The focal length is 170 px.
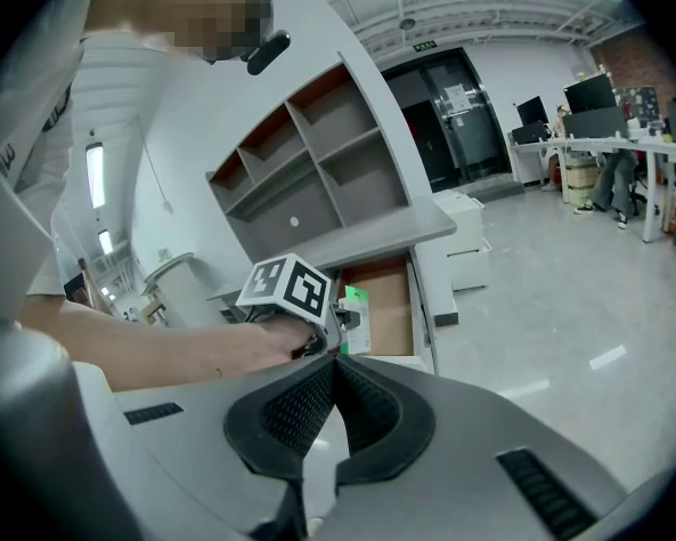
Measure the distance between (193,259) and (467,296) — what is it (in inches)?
88.77

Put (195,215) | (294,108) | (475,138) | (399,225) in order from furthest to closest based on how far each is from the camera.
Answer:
(475,138)
(195,215)
(294,108)
(399,225)

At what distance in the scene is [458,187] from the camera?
2.318 m

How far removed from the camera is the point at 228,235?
1.065 m

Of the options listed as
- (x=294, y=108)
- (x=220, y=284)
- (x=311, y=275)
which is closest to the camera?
(x=311, y=275)

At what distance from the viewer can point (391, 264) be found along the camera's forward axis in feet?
1.464

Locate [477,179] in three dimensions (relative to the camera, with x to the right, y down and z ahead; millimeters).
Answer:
(2383, -1545, 2241)

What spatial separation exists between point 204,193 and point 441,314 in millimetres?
1677

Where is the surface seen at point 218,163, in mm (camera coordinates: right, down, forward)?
(-722, -635, 808)

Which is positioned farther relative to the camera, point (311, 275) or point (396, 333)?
point (396, 333)

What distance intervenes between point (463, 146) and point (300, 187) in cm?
310.7

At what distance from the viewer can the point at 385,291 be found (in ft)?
1.361

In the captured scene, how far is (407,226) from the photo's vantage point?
354 mm

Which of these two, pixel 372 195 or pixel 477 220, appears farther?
pixel 477 220

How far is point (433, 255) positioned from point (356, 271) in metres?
0.441

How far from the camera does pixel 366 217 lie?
27.69 inches

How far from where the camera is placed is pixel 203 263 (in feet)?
4.458

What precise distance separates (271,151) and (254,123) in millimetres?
187

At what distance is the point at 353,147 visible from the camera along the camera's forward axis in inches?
21.29

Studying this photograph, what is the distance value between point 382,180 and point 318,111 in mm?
400

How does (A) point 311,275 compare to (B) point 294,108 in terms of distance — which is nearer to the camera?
(A) point 311,275

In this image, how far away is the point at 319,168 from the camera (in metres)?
0.574

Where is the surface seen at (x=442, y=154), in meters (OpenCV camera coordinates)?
(1.782, -1.964, 2.303)
